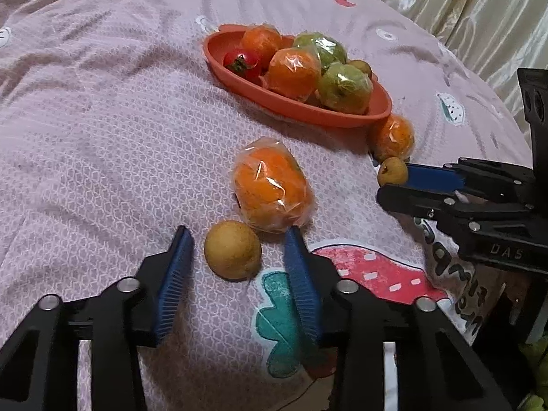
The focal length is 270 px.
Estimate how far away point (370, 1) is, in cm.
45.5
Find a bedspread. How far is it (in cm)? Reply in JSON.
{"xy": [81, 134], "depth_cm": 13.9}
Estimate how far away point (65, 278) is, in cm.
9.4
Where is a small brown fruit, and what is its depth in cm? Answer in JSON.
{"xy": [232, 249], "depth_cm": 10.8}
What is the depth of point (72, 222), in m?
0.11
